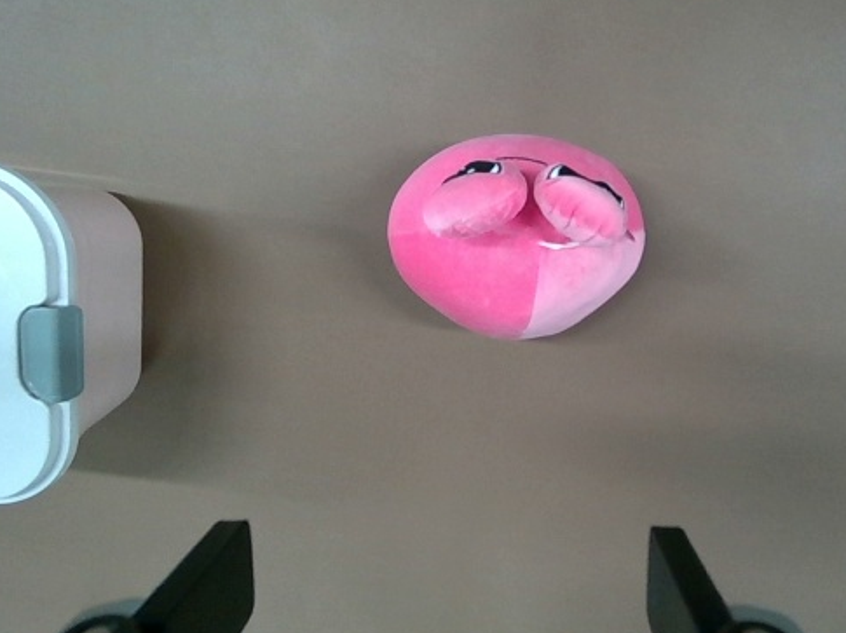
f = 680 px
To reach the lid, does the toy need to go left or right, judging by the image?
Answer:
left
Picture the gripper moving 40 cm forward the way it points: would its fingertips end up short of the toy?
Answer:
nope
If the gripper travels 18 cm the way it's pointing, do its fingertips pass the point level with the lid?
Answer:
nope
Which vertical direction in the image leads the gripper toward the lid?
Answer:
up
